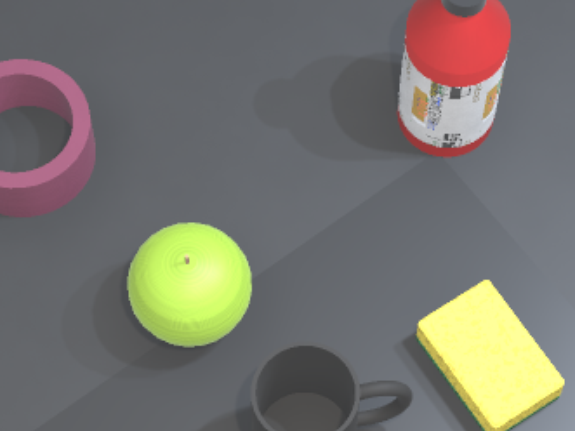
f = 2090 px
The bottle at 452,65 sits 1.37 meters from the camera.
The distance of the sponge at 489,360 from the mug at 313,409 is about 0.12 meters.
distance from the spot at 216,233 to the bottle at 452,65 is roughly 0.19 meters
